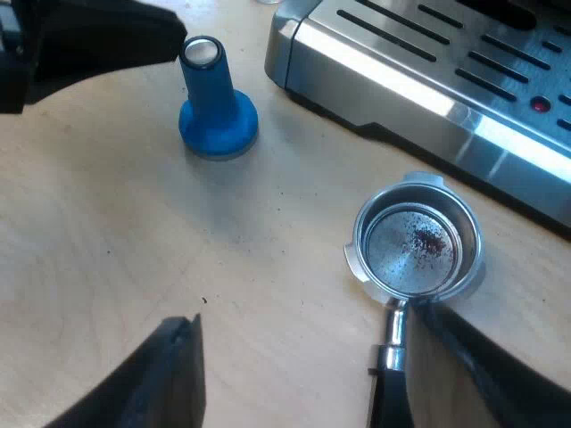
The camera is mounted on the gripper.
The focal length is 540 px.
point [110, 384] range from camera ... 3.4 in.
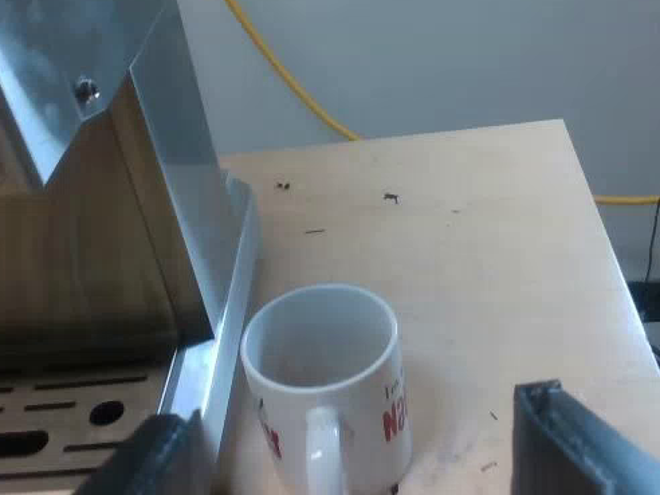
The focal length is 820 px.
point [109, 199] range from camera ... 17.2 in.
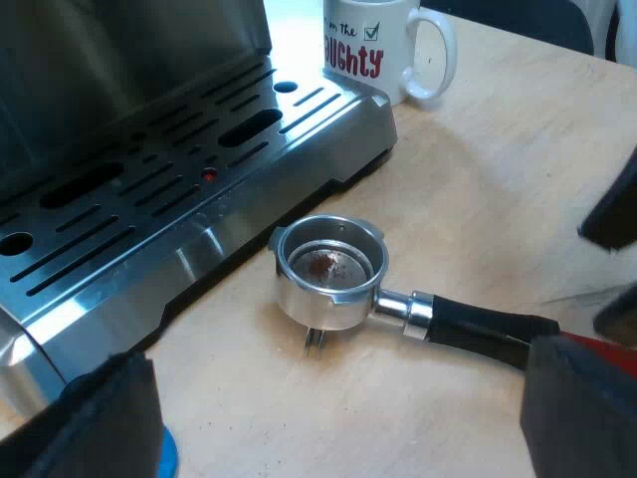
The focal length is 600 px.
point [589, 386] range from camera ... 3.7 in.
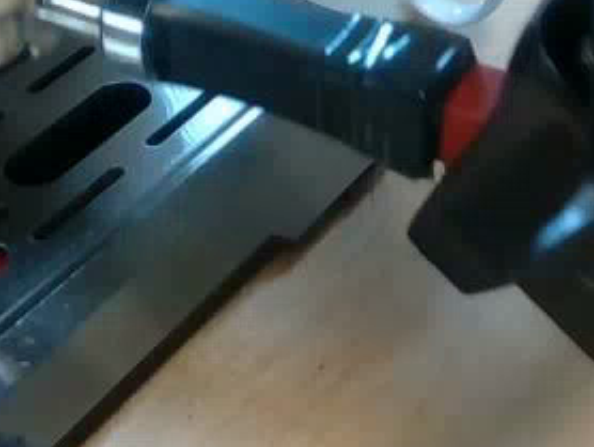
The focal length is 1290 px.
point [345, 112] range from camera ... 10.9 in.
